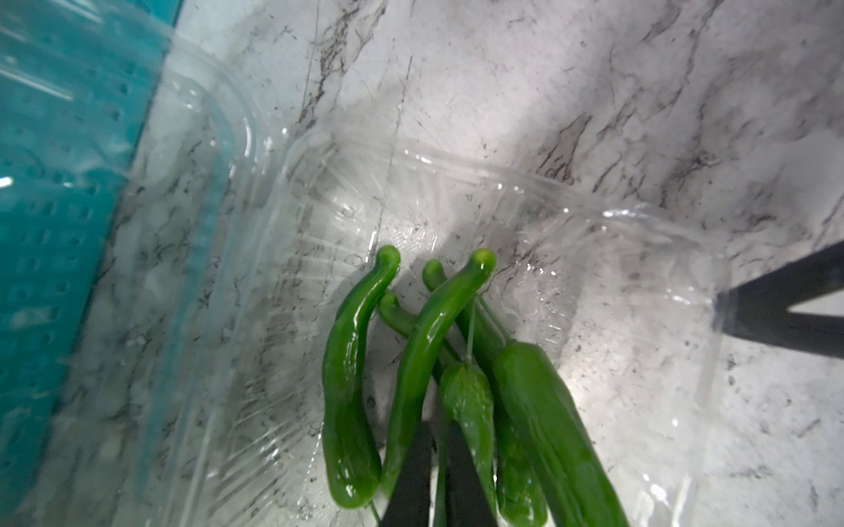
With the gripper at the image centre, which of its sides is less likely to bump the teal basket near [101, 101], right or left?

Right.

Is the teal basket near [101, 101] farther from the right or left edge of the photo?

Right.

